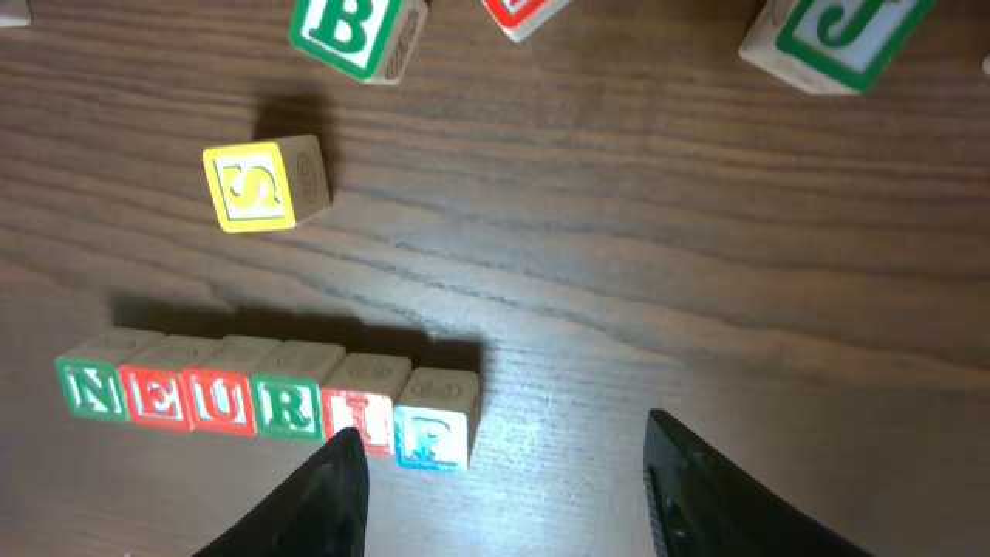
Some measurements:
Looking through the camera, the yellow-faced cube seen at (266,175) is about 17 cm away.
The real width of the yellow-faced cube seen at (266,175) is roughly 4 cm.
